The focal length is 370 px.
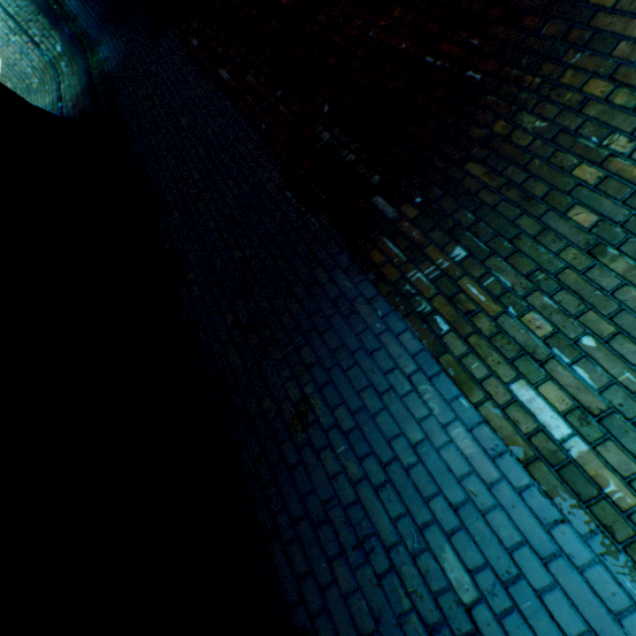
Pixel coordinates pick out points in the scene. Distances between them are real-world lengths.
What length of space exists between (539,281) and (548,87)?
1.20m

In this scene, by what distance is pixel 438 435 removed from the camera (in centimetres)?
190

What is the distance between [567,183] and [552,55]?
2.71 feet

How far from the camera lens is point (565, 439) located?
170 cm

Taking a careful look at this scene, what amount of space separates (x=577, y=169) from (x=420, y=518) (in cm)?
201

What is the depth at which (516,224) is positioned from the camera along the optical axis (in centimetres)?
216

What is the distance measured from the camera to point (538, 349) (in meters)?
1.89

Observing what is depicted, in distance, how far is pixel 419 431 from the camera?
1943 mm

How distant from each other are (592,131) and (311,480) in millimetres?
2431

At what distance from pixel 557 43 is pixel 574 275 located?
143 centimetres

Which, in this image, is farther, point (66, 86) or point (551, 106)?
point (66, 86)

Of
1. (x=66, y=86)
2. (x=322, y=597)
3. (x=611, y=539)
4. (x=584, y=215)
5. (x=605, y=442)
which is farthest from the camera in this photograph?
(x=66, y=86)

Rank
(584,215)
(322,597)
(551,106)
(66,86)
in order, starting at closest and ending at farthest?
(322,597) < (584,215) < (551,106) < (66,86)

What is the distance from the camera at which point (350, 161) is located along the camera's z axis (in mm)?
2963

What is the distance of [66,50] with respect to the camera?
746cm

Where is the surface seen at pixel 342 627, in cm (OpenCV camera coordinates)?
(10, 139, 171)

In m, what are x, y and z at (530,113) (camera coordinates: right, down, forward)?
(1.29, -1.25, 2.25)

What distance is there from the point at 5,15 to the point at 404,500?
10840mm

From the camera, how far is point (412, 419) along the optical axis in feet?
6.50

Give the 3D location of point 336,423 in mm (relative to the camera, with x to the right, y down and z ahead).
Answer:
(99, 598, 2118)

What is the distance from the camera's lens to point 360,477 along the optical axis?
195cm

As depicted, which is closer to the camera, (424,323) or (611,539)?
(611,539)

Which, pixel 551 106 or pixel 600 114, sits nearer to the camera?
pixel 600 114
